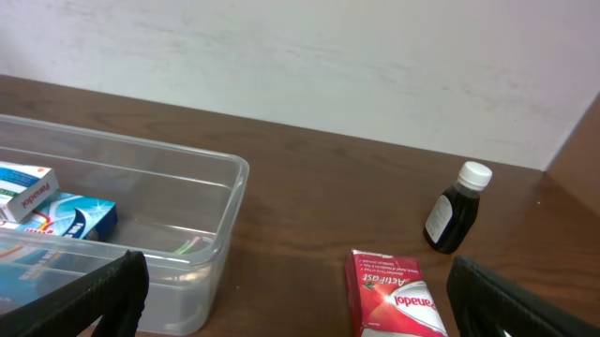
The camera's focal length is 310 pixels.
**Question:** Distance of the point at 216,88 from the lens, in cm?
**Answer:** around 58.4 centimeters

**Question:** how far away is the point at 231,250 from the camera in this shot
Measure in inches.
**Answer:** around 12.4 inches

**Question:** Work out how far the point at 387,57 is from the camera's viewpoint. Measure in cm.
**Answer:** around 54.2 centimeters

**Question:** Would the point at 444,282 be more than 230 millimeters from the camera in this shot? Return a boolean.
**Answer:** true

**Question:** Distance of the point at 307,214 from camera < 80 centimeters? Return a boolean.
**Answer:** true

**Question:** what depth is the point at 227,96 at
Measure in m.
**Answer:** around 0.592 meters

